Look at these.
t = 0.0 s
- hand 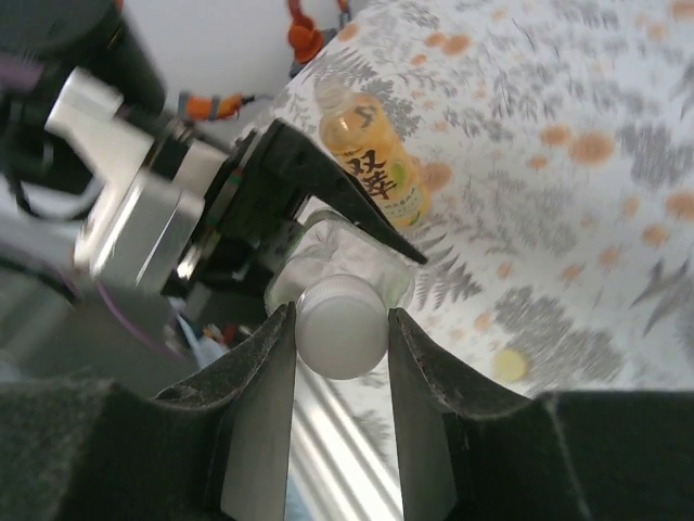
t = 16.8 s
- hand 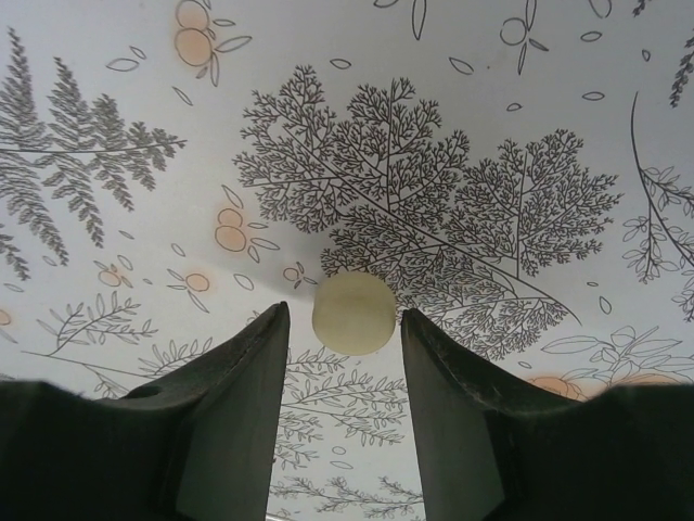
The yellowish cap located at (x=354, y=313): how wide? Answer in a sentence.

It measures about 2.8 cm.

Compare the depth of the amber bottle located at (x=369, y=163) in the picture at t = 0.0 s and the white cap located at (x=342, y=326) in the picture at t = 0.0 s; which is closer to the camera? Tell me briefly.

The white cap, it seems.

